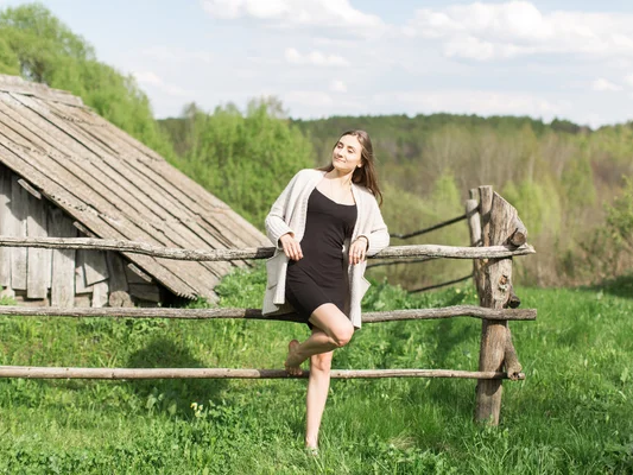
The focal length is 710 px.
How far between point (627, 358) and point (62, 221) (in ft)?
18.8

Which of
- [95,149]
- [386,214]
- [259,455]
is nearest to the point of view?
[259,455]

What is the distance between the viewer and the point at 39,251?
299 inches

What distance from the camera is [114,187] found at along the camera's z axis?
28.9 feet

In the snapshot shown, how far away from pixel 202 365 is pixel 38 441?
195 cm

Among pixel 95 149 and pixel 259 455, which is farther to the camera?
pixel 95 149

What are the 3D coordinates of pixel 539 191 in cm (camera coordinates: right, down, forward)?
(1420, -291, 4475)

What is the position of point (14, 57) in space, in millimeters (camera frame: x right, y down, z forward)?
(-8832, -5270, 20956)

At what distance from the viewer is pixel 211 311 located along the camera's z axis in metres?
4.83

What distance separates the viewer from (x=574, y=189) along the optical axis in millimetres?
48453

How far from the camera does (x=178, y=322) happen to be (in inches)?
269

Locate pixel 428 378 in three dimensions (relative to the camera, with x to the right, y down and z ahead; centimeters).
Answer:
(86, 108, 544)

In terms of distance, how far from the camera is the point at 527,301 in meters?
8.45

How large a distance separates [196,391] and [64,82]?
754 inches

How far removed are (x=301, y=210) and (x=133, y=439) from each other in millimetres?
1748

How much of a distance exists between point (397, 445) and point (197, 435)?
124 cm

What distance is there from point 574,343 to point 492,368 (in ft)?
7.30

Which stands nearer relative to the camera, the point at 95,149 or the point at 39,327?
the point at 39,327

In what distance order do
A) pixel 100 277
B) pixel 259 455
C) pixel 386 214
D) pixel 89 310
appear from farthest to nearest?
pixel 386 214
pixel 100 277
pixel 89 310
pixel 259 455

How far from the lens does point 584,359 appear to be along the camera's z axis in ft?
19.6

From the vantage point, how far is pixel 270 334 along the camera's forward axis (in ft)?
22.2

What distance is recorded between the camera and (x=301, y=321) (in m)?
4.41

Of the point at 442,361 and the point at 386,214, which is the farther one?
the point at 386,214
